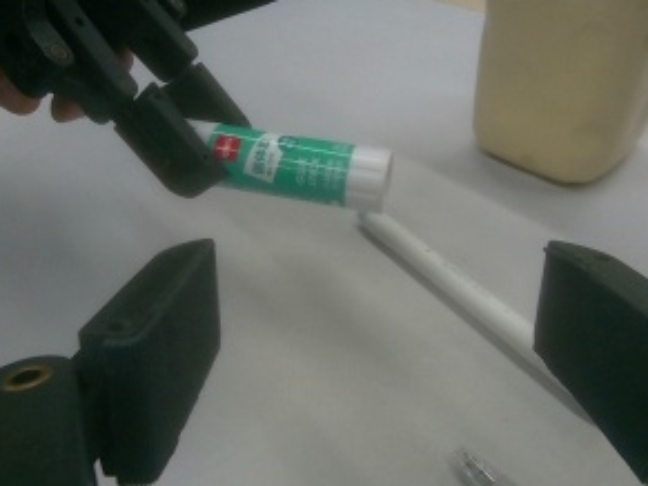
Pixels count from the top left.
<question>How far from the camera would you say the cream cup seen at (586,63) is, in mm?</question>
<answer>Depth: 220 mm.</answer>
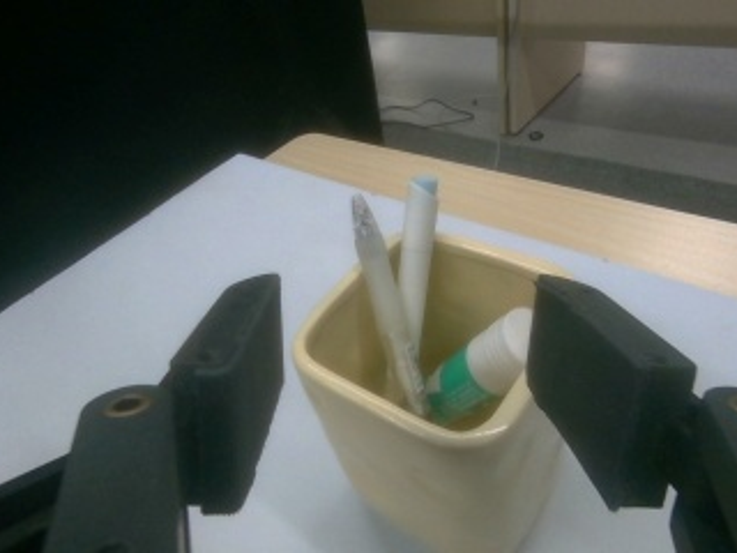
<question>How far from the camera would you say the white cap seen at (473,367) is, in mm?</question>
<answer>Depth: 195 mm.</answer>
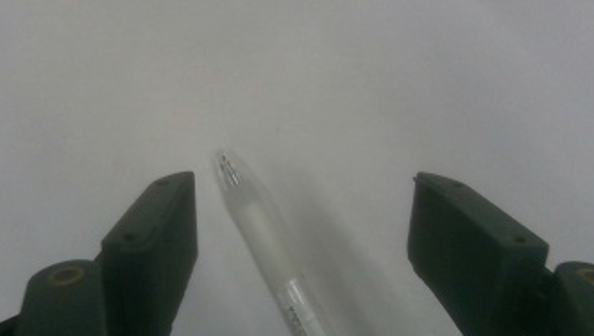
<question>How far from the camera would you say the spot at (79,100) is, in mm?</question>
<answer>Depth: 153 mm.</answer>
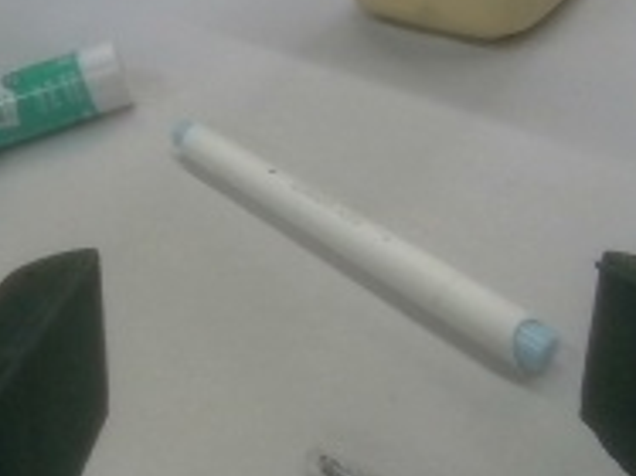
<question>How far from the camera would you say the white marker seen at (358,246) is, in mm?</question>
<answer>Depth: 205 mm.</answer>
